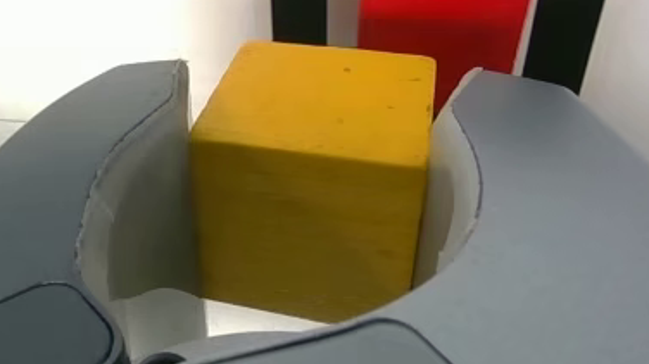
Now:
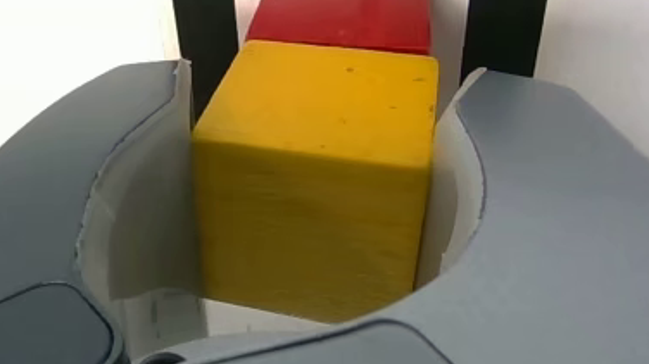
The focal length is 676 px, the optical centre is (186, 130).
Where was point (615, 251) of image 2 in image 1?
on the gripper
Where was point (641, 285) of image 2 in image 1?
on the gripper
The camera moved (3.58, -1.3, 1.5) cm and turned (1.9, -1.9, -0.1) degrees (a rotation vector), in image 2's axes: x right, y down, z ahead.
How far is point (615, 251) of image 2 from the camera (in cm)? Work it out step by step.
Match in image 1: it moves with the camera, so can't triangulate
Estimated depth ≈ 6.8 cm
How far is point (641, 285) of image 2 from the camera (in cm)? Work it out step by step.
Match in image 1: it moves with the camera, so can't triangulate
Estimated depth ≈ 6.4 cm
